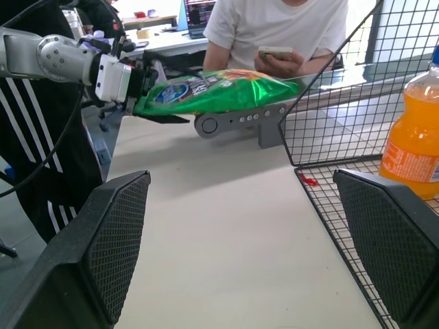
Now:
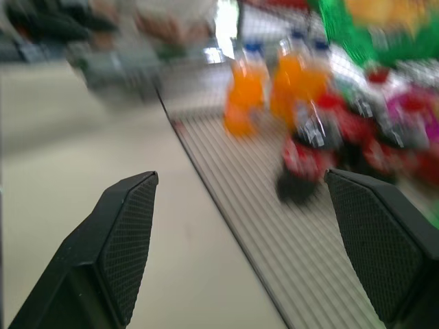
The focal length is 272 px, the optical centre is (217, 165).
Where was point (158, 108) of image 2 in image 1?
[281, 155]
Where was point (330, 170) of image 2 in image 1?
on the gripper
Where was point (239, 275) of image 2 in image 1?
out of view
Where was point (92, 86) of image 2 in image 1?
[204, 130]
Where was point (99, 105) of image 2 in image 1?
[211, 153]
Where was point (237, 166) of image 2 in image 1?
hidden
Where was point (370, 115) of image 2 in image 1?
out of view
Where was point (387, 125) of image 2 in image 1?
out of view
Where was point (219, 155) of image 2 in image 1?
hidden
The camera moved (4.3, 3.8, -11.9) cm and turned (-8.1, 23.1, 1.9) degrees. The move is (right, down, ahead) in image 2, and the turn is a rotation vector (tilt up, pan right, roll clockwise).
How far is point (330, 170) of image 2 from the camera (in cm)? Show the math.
In image 1: it moves with the camera, so can't triangulate
Estimated depth ≈ 10.1 cm
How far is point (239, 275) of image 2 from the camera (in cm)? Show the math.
In image 1: out of view, so can't triangulate
Estimated depth ≈ 28.1 cm
